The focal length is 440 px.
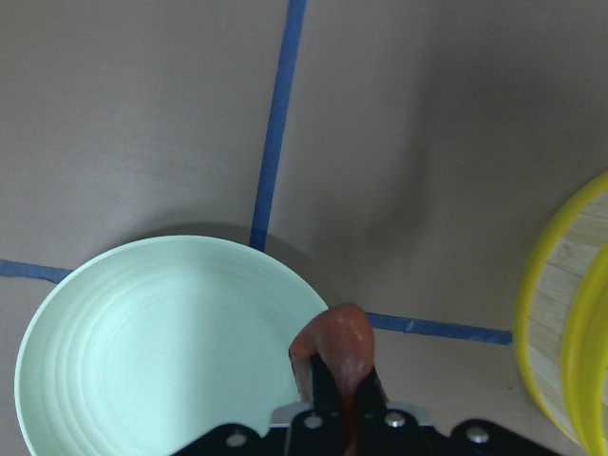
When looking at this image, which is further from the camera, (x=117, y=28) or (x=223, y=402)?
(x=223, y=402)

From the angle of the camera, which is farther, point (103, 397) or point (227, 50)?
point (103, 397)

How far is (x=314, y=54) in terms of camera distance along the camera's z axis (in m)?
0.26

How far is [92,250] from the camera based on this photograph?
0.27m

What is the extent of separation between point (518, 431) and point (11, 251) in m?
0.35

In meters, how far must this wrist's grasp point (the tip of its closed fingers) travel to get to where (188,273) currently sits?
0.14

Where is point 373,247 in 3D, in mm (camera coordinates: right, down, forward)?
(43, 11, 279)

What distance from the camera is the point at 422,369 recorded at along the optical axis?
0.30 m

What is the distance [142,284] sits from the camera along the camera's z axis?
266 mm

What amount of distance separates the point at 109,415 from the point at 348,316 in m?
0.21

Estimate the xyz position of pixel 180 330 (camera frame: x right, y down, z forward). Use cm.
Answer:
(-7.8, 6.3, 27.4)

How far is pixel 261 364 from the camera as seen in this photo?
28.2 cm

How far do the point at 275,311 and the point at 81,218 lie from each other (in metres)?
0.13

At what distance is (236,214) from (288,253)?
41 millimetres

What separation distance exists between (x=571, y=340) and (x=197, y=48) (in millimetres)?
264

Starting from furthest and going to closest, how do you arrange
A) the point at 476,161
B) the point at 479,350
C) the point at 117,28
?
the point at 479,350 → the point at 476,161 → the point at 117,28

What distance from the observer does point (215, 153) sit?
264 millimetres

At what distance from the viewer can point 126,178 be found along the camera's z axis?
0.865 ft

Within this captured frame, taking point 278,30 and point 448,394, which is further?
point 448,394

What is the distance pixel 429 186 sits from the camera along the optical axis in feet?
0.90

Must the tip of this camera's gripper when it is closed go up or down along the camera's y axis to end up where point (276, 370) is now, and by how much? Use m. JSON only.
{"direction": "down", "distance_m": 0.033}

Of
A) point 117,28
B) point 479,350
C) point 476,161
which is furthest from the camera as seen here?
point 479,350

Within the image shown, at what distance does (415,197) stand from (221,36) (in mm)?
150

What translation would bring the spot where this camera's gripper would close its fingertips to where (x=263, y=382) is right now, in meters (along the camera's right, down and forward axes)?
(-0.040, 0.041, 0.124)

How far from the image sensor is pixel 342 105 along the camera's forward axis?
10.37 inches

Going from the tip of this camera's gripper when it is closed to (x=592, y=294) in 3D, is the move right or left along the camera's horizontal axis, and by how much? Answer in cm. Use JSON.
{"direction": "right", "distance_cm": 13.8}

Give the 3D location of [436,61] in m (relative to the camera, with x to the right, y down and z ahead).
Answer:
(0.077, -0.100, 0.262)
